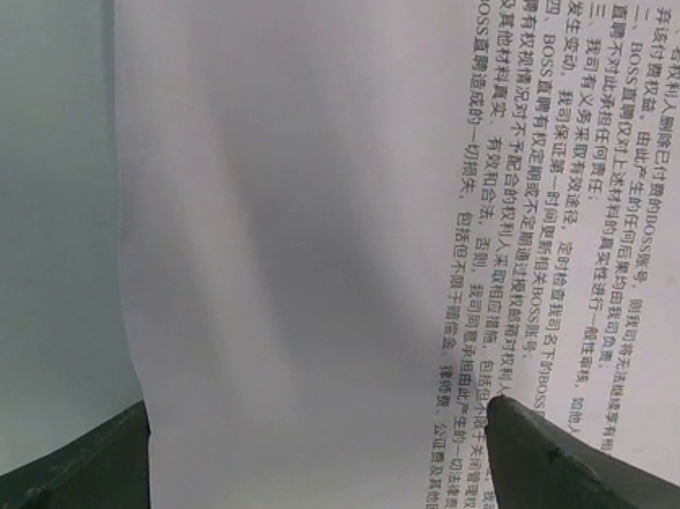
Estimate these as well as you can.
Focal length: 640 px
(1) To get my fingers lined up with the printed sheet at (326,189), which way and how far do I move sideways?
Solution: right 0.1 cm
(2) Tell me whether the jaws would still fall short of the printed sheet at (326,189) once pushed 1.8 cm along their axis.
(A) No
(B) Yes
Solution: (B) Yes
